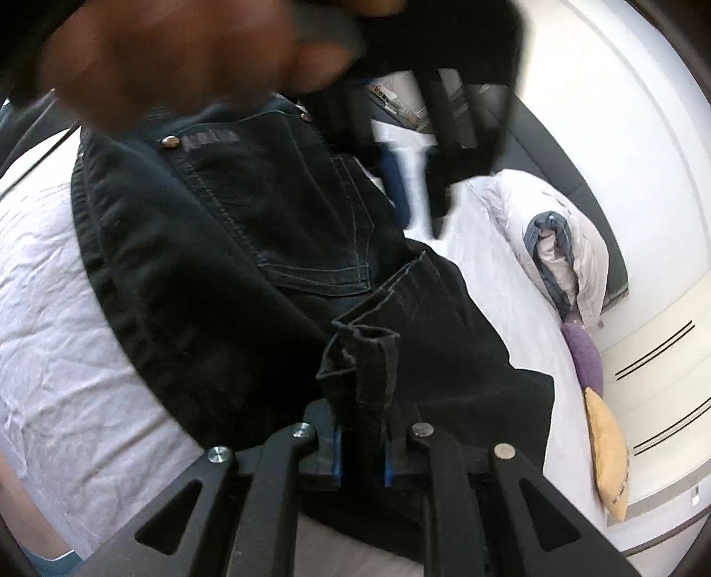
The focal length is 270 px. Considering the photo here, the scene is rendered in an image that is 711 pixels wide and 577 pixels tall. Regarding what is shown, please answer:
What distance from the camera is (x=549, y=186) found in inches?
34.93

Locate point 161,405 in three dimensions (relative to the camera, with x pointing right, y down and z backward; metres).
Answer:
(-0.088, 0.046, -0.098)

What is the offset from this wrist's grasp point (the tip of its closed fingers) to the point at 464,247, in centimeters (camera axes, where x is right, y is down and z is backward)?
(21.3, -15.1, -37.0)

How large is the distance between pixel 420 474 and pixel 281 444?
3.8 centimetres

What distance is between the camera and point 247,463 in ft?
0.201

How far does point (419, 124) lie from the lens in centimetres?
163.9

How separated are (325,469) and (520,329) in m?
0.548

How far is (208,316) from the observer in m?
0.109

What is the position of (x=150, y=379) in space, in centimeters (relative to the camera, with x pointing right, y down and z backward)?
(-8.7, 3.1, -9.2)

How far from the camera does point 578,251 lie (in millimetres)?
841

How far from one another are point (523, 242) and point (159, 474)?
3.453ft

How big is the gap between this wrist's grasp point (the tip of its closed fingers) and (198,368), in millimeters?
73

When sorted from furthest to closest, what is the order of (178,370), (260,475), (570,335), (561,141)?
(561,141)
(570,335)
(178,370)
(260,475)

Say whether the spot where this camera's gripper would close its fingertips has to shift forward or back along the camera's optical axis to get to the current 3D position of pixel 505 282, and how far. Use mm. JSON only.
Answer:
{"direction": "forward", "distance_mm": 456}

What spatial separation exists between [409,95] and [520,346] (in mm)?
1974

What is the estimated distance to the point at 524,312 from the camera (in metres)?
0.576

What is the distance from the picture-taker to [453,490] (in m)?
0.048

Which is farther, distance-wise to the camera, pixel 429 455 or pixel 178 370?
pixel 178 370

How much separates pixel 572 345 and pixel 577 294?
1.059 ft

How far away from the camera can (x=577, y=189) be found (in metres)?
1.311

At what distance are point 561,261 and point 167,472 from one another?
48.79 inches

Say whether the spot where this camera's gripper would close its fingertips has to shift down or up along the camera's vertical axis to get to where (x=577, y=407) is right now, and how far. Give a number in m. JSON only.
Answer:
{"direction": "down", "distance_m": 0.276}

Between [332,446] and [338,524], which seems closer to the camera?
[332,446]

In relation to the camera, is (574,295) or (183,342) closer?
(183,342)

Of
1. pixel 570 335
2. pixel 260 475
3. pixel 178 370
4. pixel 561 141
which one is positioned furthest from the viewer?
pixel 561 141

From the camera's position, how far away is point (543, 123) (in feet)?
4.088

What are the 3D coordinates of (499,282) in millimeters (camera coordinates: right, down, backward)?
(320, -51, -545)
